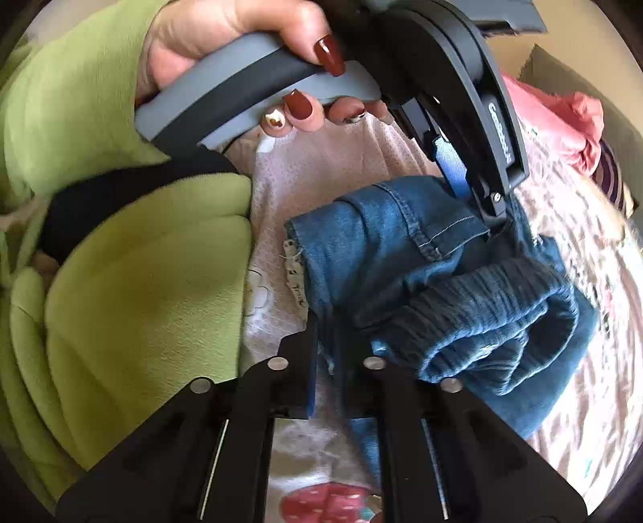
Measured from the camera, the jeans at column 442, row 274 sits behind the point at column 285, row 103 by 25mm.
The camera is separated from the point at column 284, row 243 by 143mm.
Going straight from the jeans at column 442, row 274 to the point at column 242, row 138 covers 212mm.
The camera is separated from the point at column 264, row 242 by 156mm.
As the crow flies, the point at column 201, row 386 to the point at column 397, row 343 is 85mm.
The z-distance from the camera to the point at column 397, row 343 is 106mm.
